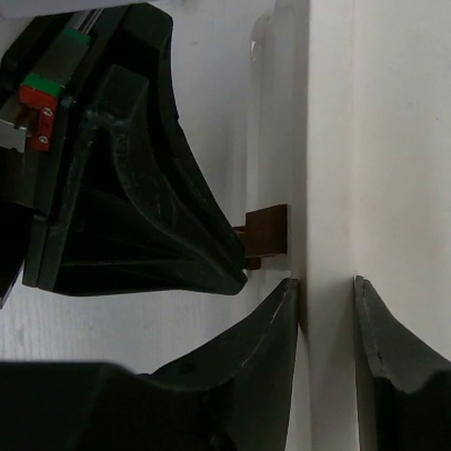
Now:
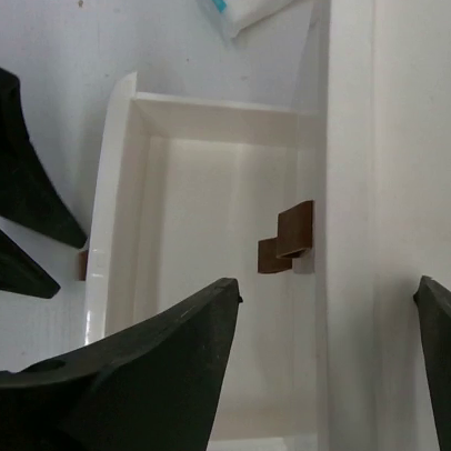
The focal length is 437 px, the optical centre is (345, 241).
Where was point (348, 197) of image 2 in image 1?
[328, 209]
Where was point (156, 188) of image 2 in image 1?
hidden
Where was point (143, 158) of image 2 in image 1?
hidden
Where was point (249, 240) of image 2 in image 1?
hidden
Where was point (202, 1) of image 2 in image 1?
out of view
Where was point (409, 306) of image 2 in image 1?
moved
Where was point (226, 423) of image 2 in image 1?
hidden
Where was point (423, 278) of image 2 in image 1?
moved
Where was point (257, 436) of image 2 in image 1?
hidden
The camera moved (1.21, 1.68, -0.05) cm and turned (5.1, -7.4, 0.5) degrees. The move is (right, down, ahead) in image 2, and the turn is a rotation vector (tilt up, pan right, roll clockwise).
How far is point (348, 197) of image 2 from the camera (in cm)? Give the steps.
Same point in image 1: (328, 209)
Lens distortion: small
With the camera's turn undone = (328, 209) rotated by (-5.1, 7.4, -0.5) degrees = (384, 248)
Shift in y = 248 - 197 = 51 px
Pixels from centre = 248 - 241 = 7 px
Depth = (focal length · move down - pixels from centre · move ahead) / shift = (437 · 1.68 - 7 · (-0.05)) / 51 = (734.16 - (-0.35)) / 51 = 734.51 / 51 = 14.4 cm
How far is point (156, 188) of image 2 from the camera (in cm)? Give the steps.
Same point in image 1: hidden, so can't triangulate
Estimated depth ≈ 36.8 cm
